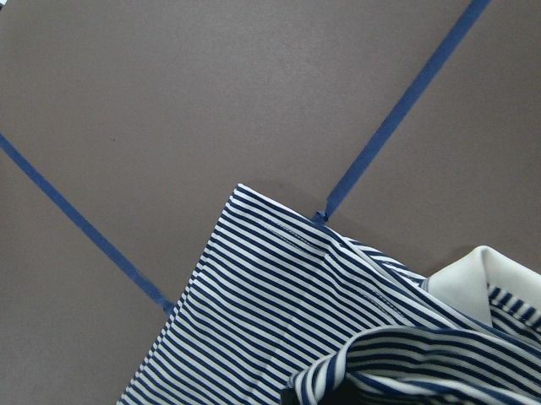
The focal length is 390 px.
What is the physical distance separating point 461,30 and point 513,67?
0.134 ft

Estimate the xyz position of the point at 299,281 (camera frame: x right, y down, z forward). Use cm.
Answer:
(1.9, 5.5, 26.7)

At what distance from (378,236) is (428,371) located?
8.4 cm

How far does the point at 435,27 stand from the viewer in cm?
26.4

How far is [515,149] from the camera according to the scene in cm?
24.1

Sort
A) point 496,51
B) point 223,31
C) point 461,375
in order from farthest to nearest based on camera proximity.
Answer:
point 223,31 → point 496,51 → point 461,375

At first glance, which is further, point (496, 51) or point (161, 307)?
point (161, 307)

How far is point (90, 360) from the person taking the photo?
1.019ft

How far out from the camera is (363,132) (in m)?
0.270

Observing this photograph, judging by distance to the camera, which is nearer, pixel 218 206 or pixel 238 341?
pixel 238 341

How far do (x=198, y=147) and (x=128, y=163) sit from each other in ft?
0.216

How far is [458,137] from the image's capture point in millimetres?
251

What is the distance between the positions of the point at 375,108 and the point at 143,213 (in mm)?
196

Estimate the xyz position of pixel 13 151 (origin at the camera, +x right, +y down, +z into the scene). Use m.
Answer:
(-0.244, -0.047, 0.370)

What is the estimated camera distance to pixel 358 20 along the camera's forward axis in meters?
0.282

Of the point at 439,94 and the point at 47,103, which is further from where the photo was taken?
the point at 47,103

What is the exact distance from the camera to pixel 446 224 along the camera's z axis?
0.809 feet

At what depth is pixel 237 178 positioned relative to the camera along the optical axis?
0.295 metres

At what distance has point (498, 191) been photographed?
0.241m

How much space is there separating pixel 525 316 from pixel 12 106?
45.4 cm

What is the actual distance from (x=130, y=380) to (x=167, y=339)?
0.046 m

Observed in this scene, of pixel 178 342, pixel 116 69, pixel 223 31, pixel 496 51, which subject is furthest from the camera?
pixel 116 69

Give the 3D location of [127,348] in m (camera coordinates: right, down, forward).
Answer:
(-0.111, 0.114, 0.302)
